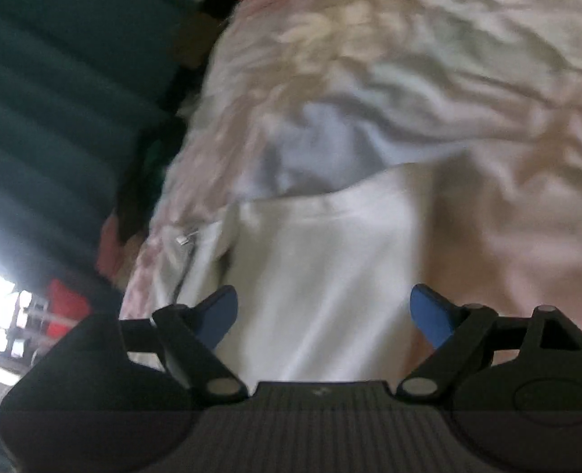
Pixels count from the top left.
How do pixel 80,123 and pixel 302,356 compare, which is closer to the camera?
pixel 302,356
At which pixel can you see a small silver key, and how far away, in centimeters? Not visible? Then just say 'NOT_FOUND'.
NOT_FOUND
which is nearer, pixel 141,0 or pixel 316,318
pixel 316,318
